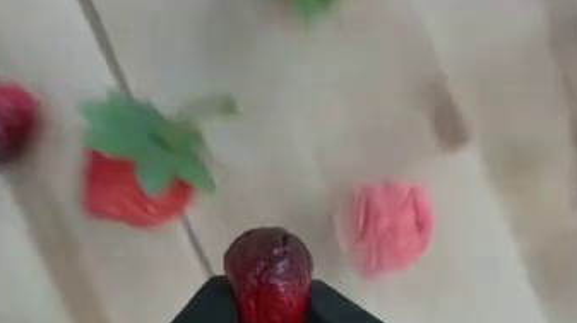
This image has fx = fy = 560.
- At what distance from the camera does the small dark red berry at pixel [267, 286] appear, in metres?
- 0.10 metres
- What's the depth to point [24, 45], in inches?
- 6 inches
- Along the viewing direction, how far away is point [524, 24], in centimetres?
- 17 centimetres
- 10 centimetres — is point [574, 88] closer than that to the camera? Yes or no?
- no
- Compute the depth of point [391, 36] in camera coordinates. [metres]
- 0.17 metres
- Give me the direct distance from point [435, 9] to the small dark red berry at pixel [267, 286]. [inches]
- 4 inches
